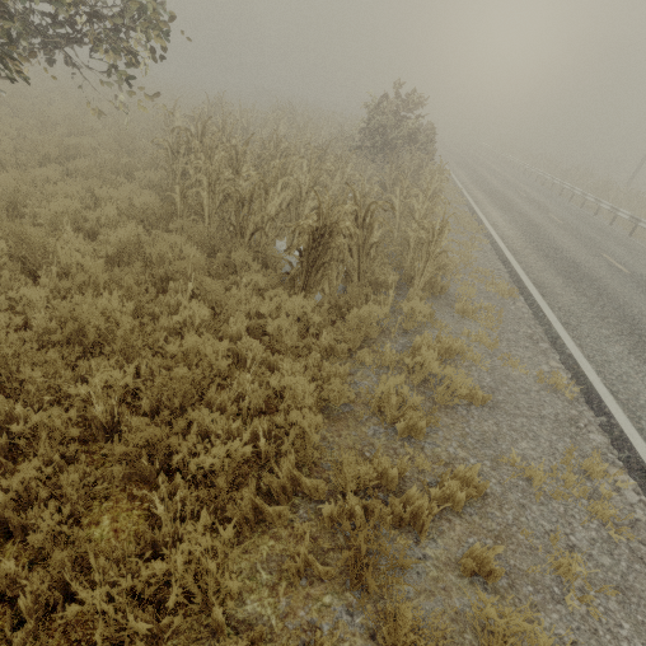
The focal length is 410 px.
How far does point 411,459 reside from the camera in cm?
405

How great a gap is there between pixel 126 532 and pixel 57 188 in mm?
7225

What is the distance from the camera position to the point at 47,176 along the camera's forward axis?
871 cm

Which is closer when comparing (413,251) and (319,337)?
(319,337)

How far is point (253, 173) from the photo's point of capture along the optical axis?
23.2 feet

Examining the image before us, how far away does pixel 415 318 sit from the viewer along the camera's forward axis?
6603 mm

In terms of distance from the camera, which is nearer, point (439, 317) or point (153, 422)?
point (153, 422)

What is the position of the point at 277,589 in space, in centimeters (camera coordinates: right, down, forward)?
(-33, 195, 285)

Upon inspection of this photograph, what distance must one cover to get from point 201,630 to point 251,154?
32.3 feet

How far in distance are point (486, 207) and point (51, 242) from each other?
52.6 feet

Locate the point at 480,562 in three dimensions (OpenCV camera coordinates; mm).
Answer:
(1249, 1922, 3189)

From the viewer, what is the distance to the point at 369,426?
4484 millimetres

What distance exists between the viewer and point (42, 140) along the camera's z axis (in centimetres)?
1018

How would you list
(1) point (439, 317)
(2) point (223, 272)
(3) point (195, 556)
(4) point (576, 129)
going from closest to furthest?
(3) point (195, 556) < (2) point (223, 272) < (1) point (439, 317) < (4) point (576, 129)

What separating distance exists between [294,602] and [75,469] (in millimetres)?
2002

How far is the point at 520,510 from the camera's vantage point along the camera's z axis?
3898 mm

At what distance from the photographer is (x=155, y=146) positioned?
13.9 meters

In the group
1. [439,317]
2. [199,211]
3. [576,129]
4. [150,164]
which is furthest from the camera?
[576,129]

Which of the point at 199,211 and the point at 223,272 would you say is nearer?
the point at 223,272

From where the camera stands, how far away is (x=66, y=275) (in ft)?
19.6

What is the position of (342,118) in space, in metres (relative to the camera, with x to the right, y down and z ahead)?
(1.32, -14.32, 29.75)

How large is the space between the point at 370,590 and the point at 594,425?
4.43 metres
